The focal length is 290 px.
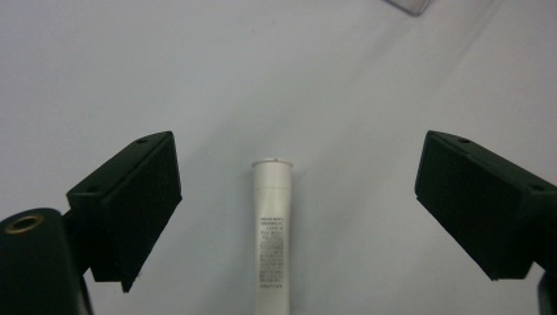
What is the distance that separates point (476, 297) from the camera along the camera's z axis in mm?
170

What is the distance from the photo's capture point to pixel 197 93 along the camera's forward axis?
22.6 cm

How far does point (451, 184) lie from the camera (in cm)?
8.3

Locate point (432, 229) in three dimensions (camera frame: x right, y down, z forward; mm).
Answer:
(100, 46, 185)

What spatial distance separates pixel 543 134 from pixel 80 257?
277 millimetres

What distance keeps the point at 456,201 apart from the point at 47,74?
11.86 inches

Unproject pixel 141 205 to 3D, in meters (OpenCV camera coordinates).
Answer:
(-0.036, 0.012, 0.074)

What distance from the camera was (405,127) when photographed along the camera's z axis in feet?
0.688

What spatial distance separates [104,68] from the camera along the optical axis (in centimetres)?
23.7

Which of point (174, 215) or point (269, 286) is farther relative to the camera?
point (174, 215)

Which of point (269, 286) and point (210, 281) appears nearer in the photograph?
point (269, 286)

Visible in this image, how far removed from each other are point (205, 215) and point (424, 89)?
0.621ft

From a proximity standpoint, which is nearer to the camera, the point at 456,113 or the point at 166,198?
the point at 166,198

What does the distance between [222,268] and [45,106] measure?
0.193 metres

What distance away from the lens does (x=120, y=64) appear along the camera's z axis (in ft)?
0.782

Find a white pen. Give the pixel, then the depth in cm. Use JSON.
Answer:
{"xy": [272, 230], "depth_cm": 16.7}

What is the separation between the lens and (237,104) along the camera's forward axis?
222 mm

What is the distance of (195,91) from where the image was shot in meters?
0.227
